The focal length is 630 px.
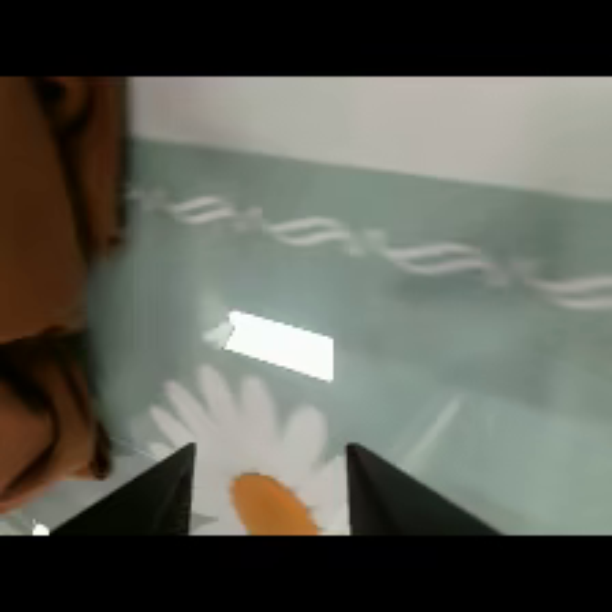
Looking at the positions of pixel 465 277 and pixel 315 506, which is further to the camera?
pixel 315 506

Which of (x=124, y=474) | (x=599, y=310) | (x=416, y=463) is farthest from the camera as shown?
(x=124, y=474)

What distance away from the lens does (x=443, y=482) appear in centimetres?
19.3

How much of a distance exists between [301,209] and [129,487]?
88mm

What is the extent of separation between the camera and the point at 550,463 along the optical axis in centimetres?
16.8

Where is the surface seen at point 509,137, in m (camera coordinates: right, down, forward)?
(0.053, -0.044, 0.137)

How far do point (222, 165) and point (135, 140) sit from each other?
36 mm

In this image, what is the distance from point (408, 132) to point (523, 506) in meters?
0.11

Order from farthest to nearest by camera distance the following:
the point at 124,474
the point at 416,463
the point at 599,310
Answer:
the point at 124,474 > the point at 416,463 > the point at 599,310

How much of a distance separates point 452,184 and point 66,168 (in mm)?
136

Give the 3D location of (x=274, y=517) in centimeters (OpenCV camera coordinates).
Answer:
(0.4, 7.3, 25.6)

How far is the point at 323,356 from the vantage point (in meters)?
0.20

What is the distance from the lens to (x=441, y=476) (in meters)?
0.19

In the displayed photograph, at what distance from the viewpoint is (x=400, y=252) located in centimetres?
16.5

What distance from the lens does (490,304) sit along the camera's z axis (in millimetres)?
157

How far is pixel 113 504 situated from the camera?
0.476 feet

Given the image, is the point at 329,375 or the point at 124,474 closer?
the point at 329,375

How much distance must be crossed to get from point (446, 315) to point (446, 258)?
0.02m

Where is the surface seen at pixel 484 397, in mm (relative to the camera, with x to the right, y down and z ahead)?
(59, 16, 170)

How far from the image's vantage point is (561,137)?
0.13m

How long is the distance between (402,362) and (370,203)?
47mm

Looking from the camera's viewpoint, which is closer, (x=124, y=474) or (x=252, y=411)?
(x=252, y=411)

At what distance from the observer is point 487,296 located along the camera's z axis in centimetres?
15.6
